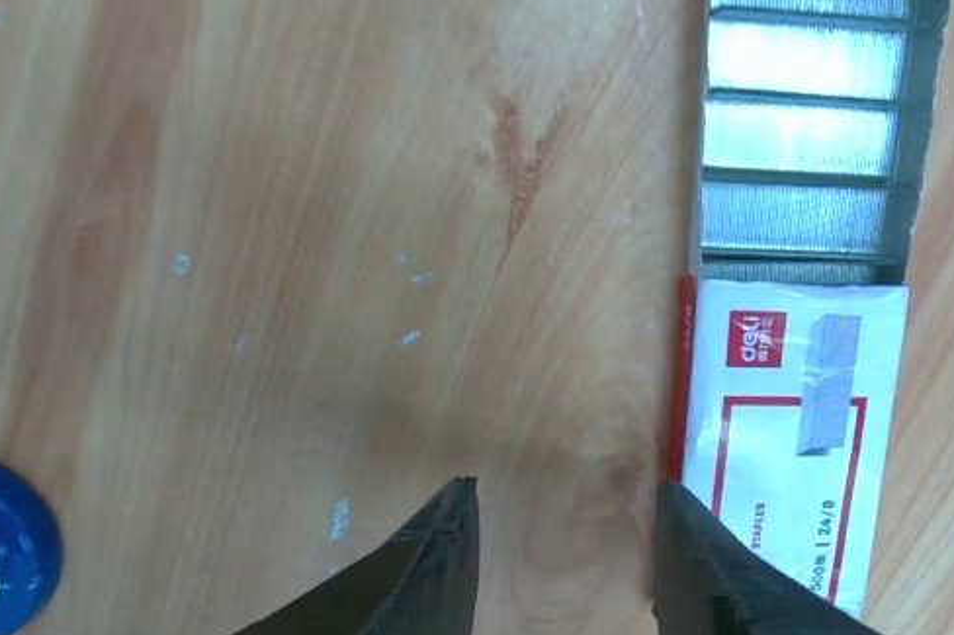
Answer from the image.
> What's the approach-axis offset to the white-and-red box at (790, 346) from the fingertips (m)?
0.020 m.
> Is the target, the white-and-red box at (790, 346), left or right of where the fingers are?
From what I can see, right.
